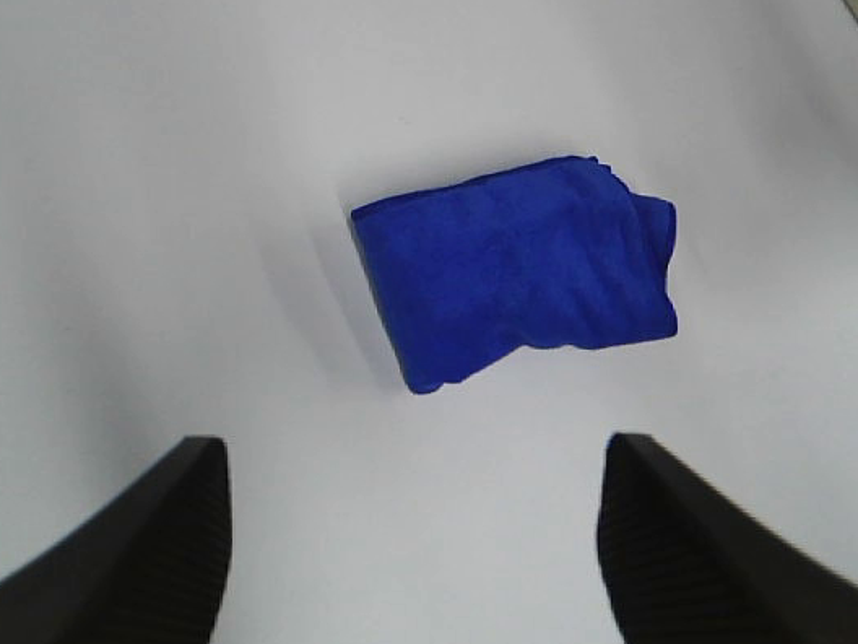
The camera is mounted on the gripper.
<question>For this image, determine the depth of the towel. Answer in metres. Format: JSON</question>
<answer>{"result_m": 0.425}</answer>
<question>how wide would u say the towel is
Answer in metres. Format: JSON</question>
<answer>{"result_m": 0.100}</answer>
